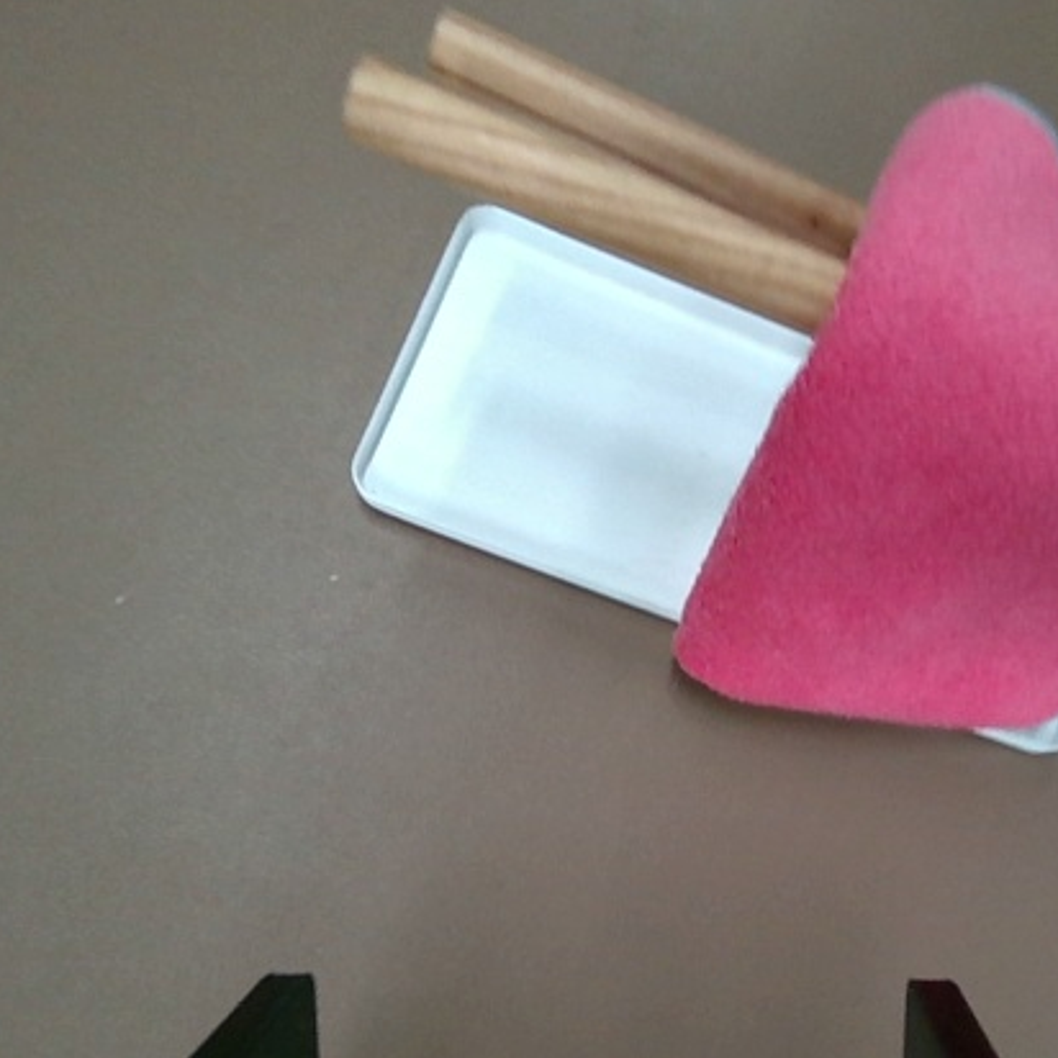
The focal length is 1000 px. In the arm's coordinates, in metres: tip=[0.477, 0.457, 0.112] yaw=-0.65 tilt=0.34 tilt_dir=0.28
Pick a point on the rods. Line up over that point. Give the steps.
Rods: at (597, 160)
Spot straight below the gripper: (557, 919)
Gap right in the image ~ -0.004 m
Gap up in the image ~ 0.147 m
Image right, in the arm's axes = (cos(yaw), sin(yaw)) = (cos(-0.65), sin(-0.65)) = (0.796, -0.605)
Image up, in the arm's axes = (-sin(yaw), cos(yaw)) = (0.605, 0.796)
Move = gap right * image right + gap up * image up = -0.004 * (0.796, -0.605) + 0.147 * (0.605, 0.796) = (0.086, 0.119) m
Goal = tip + move = (0.477, 0.457) + (0.086, 0.119) = (0.563, 0.576) m
Length of the move = sqrt(0.086**2 + 0.119**2) = 0.147 m
Lined up before the move (within 0.02 m)? 0.147 >= 0.02, so no
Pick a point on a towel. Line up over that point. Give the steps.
Towel: at (1056, 484)
Spot straight below the gripper: (557, 919)
Gap right in the image ~ 0.074 m
Gap up in the image ~ 0.084 m
Image right, in the arm's axes = (cos(yaw), sin(yaw)) = (cos(-0.65), sin(-0.65)) = (0.796, -0.605)
Image up, in the arm's axes = (-sin(yaw), cos(yaw)) = (0.605, 0.796)
Move = gap right * image right + gap up * image up = 0.074 * (0.796, -0.605) + 0.084 * (0.605, 0.796) = (0.110, 0.022) m
Goal = tip + move = (0.477, 0.457) + (0.110, 0.022) = (0.587, 0.479) m
Length of the move = sqrt(0.110**2 + 0.022**2) = 0.112 m
Lined up before the move (within 0.02 m)? 0.112 >= 0.02, so no
